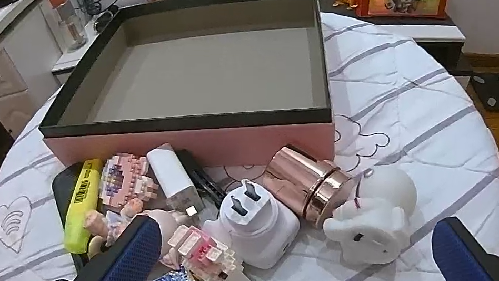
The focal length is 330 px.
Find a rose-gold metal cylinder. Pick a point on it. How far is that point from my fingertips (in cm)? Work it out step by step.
Where the fingertips would meet: at (297, 217), depth ≈ 12.9 cm
Rose-gold metal cylinder: at (309, 186), depth ≈ 21.5 cm
Forward = object depth - fingertip depth = 21.5 - 12.9 = 8.6 cm
Right of the fingertips ≈ 0.8 cm
Down from the fingertips ≈ 0.2 cm
Distance = sqrt(forward^2 + right^2 + down^2) = sqrt(8.6^2 + 0.8^2 + 0.2^2) = 8.6 cm
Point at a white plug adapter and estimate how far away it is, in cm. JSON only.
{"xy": [256, 225], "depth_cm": 19.0}
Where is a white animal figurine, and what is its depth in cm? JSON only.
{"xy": [372, 225], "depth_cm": 18.0}
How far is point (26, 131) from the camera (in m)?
0.323
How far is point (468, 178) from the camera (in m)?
0.243
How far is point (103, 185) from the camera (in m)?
0.237
